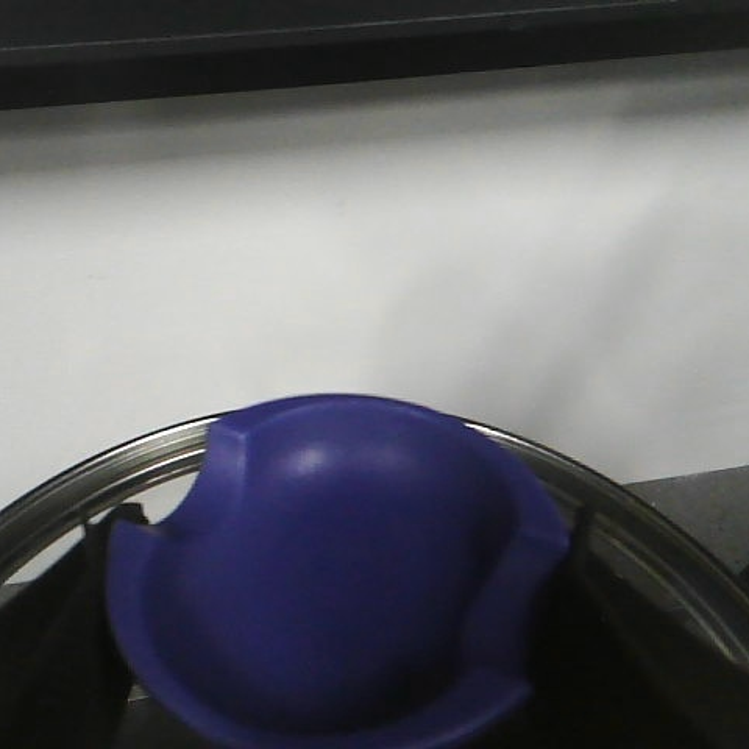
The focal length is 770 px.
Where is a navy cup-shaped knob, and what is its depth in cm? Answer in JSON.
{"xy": [351, 565], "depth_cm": 10.8}
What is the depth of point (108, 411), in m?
0.434
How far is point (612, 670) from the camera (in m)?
0.077
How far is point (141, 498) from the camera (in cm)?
18.6
